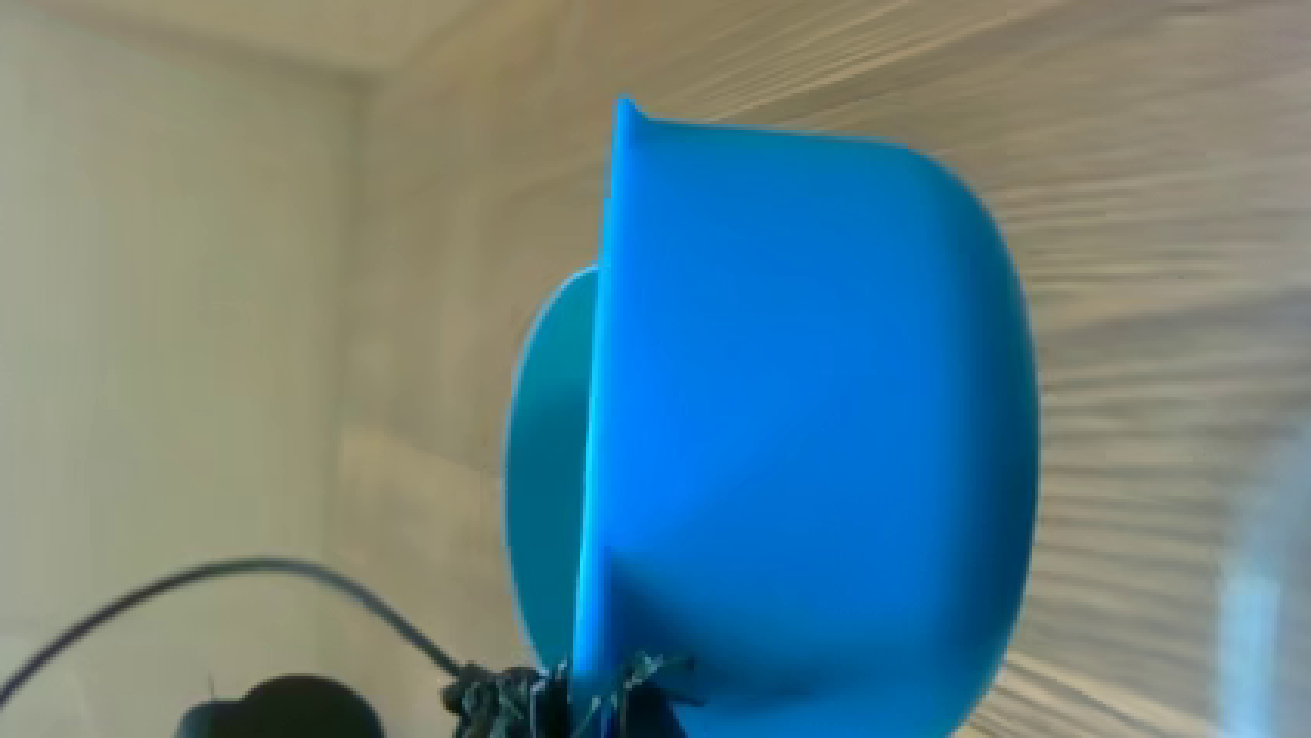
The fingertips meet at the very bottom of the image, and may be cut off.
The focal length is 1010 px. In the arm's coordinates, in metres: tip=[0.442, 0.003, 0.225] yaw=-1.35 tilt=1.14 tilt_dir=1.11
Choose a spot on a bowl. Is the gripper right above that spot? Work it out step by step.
Bowl: at (1309, 665)
Where the gripper would land: (747, 709)
Error right in the picture ≈ -0.018 m, after correcting for the viewing angle (in raw pixels, the point is right of the landing spot)
Error up in the picture ≈ -0.006 m, after correcting for the viewing angle (in raw pixels, the point is above the landing spot)
Picture right, in the arm's axes = (cos(yaw), sin(yaw)) = (cos(-1.35), sin(-1.35)) = (0.219, -0.976)
Picture up, in the arm's axes = (-sin(yaw), cos(yaw)) = (0.976, 0.219)
Move = error right * picture right + error up * picture up = -0.018 * (0.219, -0.976) + (-0.006) * (0.976, 0.219) = (-0.010, 0.016) m
Target = tip + move = (0.442, 0.003) + (-0.010, 0.016) = (0.432, 0.019) m
Length of the move = sqrt((-0.010)^2 + 0.016^2) = 0.019 m
Lined up (within 0.02 m)? 0.019 < 0.02, so yes
